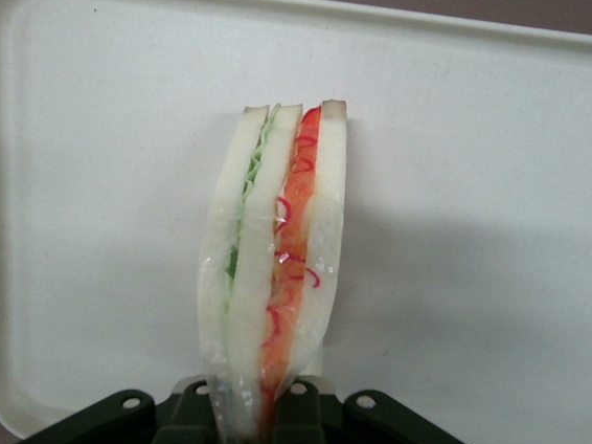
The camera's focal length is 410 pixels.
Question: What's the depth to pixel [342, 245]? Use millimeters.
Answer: 219 mm

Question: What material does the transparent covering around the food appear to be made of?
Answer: Clear plastic

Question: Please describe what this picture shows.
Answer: A wrapped sandwich with layers of white bread and green and orange-red fillings is positioned at the black jaws of a gripper, above a white tray.

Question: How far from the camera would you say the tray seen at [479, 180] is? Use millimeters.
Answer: 209 mm

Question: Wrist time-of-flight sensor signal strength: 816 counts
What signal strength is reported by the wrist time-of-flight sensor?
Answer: 816 counts

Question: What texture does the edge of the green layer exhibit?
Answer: Wavy and ruffled

